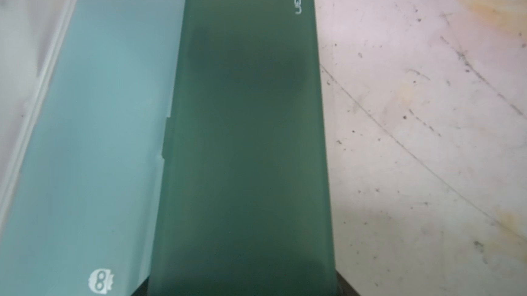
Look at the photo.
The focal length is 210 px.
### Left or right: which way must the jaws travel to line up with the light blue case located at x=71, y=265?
left

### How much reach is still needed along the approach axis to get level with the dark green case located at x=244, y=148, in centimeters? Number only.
2.0

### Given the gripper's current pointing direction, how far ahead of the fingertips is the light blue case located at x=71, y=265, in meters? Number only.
0.007

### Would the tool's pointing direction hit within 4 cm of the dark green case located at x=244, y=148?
no

